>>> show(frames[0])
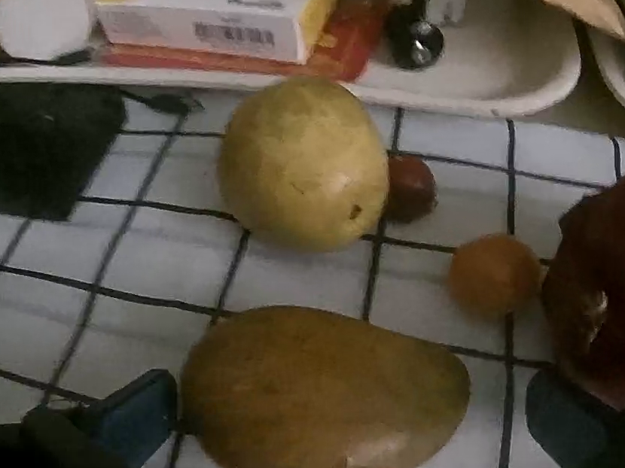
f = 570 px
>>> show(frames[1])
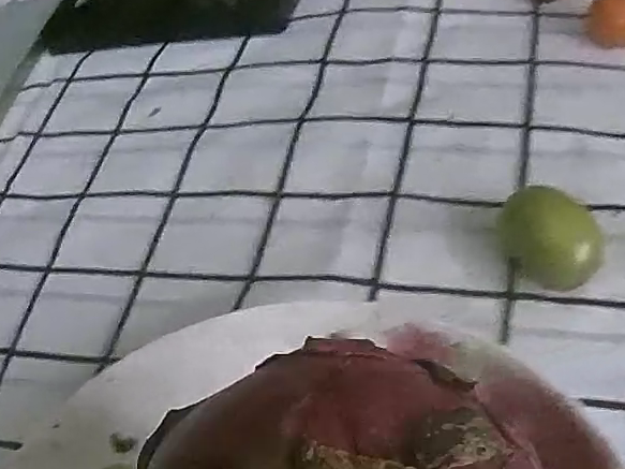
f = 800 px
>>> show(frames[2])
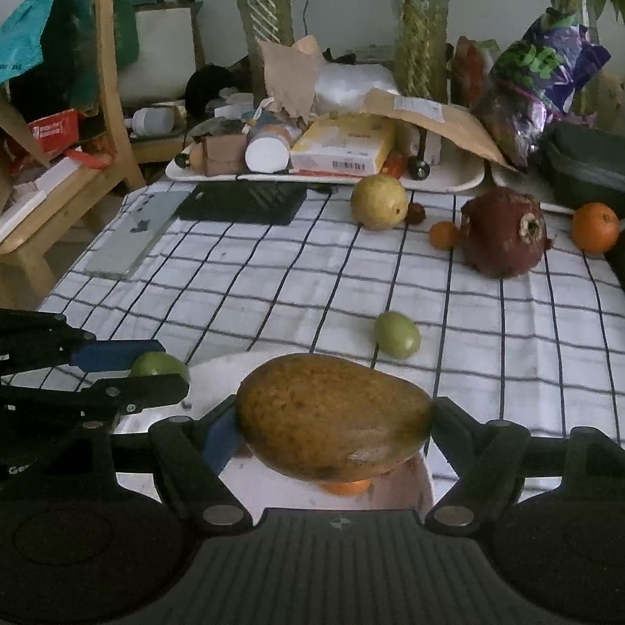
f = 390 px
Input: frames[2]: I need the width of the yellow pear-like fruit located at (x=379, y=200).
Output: Around 0.054 meters, I'd say.
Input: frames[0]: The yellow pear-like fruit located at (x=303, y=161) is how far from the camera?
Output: Looks like 0.155 meters.
